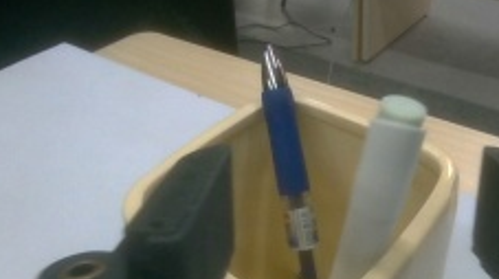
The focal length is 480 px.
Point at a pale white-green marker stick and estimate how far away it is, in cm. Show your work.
Pixel: (376, 198)
Edge pixels: (351, 198), (400, 211)
Span in the image = √((400 − 351)² + (211 − 198)²) = 51 px
Physical span ≈ 1.3 cm
Distance from the camera = focal length × physical span ÷ span in the image = 480 × 1.3 ÷ 51 = 12.2 cm
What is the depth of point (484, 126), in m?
1.473
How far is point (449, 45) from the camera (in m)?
1.905
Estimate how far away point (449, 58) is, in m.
1.820
